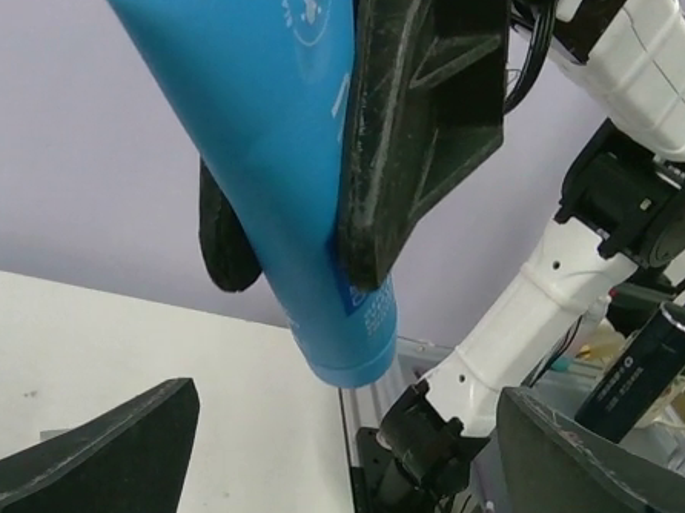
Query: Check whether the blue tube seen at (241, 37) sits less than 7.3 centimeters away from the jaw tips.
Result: No
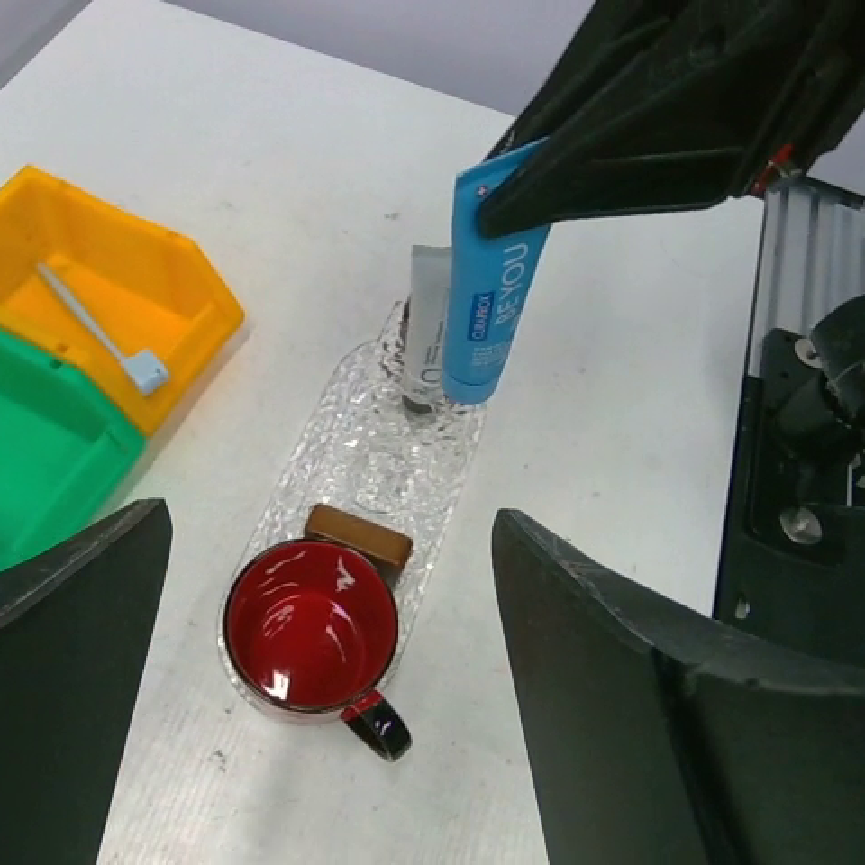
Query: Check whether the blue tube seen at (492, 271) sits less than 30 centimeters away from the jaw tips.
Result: Yes
